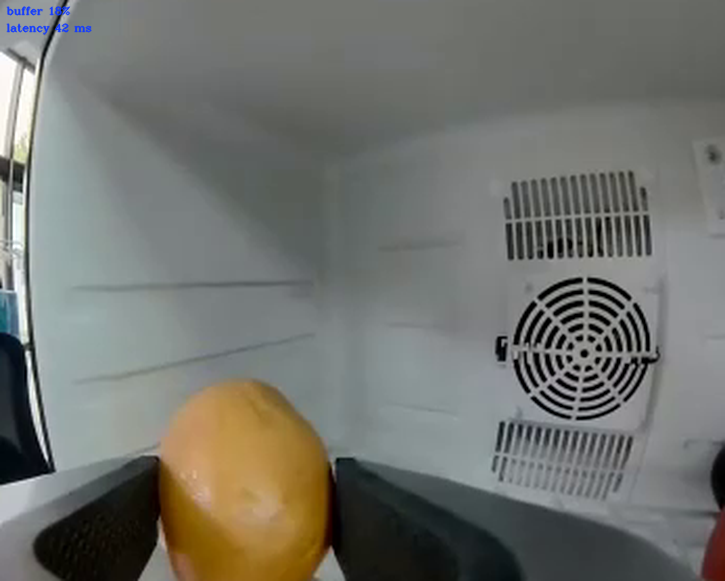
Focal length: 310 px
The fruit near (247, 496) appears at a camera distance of 7.2 cm.
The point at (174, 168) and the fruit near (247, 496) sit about 14.7 cm from each other.
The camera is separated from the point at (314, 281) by 24.0 cm.
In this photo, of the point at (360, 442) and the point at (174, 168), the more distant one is the point at (360, 442).
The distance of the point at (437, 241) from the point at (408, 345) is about 7.2 cm.
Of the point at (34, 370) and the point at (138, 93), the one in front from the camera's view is the point at (34, 370).
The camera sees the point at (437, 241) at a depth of 21.3 cm.
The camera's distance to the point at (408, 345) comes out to 22.5 cm.
